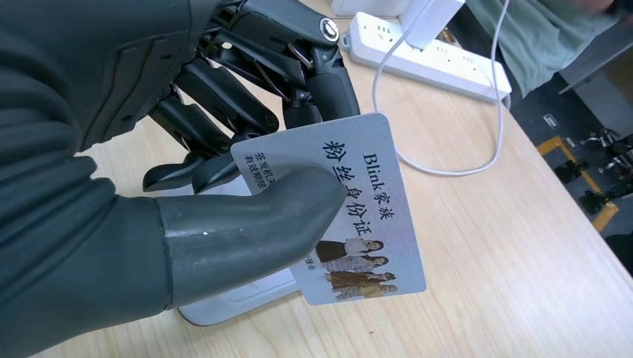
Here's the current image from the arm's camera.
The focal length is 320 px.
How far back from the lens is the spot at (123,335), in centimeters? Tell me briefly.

Around 17.2cm.

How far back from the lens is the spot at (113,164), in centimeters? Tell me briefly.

Around 20.7cm.

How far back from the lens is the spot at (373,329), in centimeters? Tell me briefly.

Around 24.3cm.

